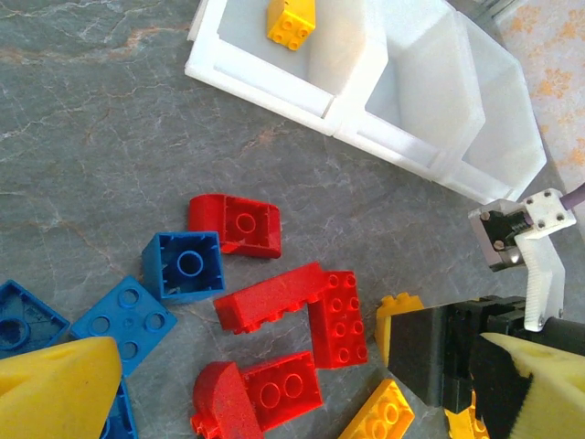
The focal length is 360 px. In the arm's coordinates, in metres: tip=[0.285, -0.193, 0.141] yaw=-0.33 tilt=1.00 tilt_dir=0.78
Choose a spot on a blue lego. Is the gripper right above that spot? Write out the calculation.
Blue lego: pixel (31, 326)
Spot straight below the gripper: (161, 363)
Gap right in the picture ≈ -0.062 m
Gap up in the picture ≈ 0.014 m
Picture right, in the arm's axes = (cos(yaw), sin(yaw)) = (cos(-0.33), sin(-0.33)) = (0.946, -0.324)
Picture up, in the arm's axes = (-sin(yaw), cos(yaw)) = (0.324, 0.946)
Move = gap right · picture right + gap up · picture up = -0.062 · (0.946, -0.324) + 0.014 · (0.324, 0.946) = (-0.054, 0.033) m
Goal = tip + move = (0.285, -0.193) + (-0.054, 0.033) = (0.231, -0.160) m
Length of the move = √((-0.054)² + 0.033²) = 0.063 m
Lined up (within 0.02 m)? 0.063 ≥ 0.02, so no
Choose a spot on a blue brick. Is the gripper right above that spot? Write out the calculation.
Blue brick: pixel (129, 315)
Spot straight below the gripper: (161, 363)
Gap right in the picture ≈ -0.026 m
Gap up in the picture ≈ 0.018 m
Picture right, in the arm's axes = (cos(yaw), sin(yaw)) = (cos(-0.33), sin(-0.33)) = (0.946, -0.324)
Picture up, in the arm's axes = (-sin(yaw), cos(yaw)) = (0.324, 0.946)
Move = gap right · picture right + gap up · picture up = -0.026 · (0.946, -0.324) + 0.018 · (0.324, 0.946) = (-0.019, 0.025) m
Goal = tip + move = (0.285, -0.193) + (-0.019, 0.025) = (0.266, -0.168) m
Length of the move = √((-0.019)² + 0.025²) = 0.031 m
Lined up (within 0.02 m)? 0.031 ≥ 0.02, so no
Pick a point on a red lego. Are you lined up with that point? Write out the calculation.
Red lego: pixel (247, 224)
Spot straight below the gripper: (161, 363)
Gap right in the picture ≈ 0.038 m
Gap up in the picture ≈ 0.083 m
Picture right, in the arm's axes = (cos(yaw), sin(yaw)) = (cos(-0.33), sin(-0.33)) = (0.946, -0.324)
Picture up, in the arm's axes = (-sin(yaw), cos(yaw)) = (0.324, 0.946)
Move = gap right · picture right + gap up · picture up = 0.038 · (0.946, -0.324) + 0.083 · (0.324, 0.946) = (0.063, 0.066) m
Goal = tip + move = (0.285, -0.193) + (0.063, 0.066) = (0.348, -0.127) m
Length of the move = √(0.063² + 0.066²) = 0.091 m
Lined up (within 0.02 m)? 0.091 ≥ 0.02, so no
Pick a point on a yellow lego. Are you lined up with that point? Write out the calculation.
Yellow lego: pixel (291, 17)
Spot straight below the gripper: (161, 363)
Gap right in the picture ≈ 0.061 m
Gap up in the picture ≈ 0.268 m
Picture right, in the arm's axes = (cos(yaw), sin(yaw)) = (cos(-0.33), sin(-0.33)) = (0.946, -0.324)
Picture up, in the arm's axes = (-sin(yaw), cos(yaw)) = (0.324, 0.946)
Move = gap right · picture right + gap up · picture up = 0.061 · (0.946, -0.324) + 0.268 · (0.324, 0.946) = (0.145, 0.234) m
Goal = tip + move = (0.285, -0.193) + (0.145, 0.234) = (0.430, 0.041) m
Length of the move = √(0.145² + 0.234²) = 0.275 m
Lined up (within 0.02 m)? 0.275 ≥ 0.02, so no
